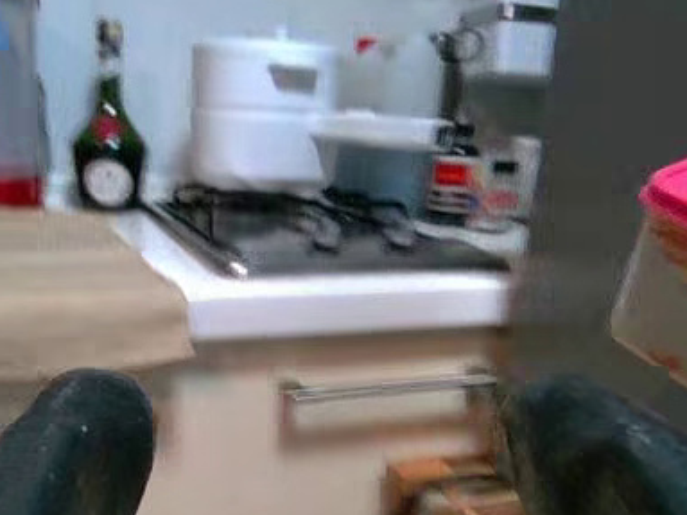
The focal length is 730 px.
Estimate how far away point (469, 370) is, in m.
0.666
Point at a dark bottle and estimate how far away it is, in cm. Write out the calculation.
Pixel: (110, 149)
Edges: (109, 20), (109, 209)
Size in the image = 209 - 20 = 189 px
Physical size: about 23.3 cm
Distance = focal length * physical size / size in the image = 730 * 23.3 / 189 = 90.0 cm
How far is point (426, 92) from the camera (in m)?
0.969
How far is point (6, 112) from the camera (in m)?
0.793
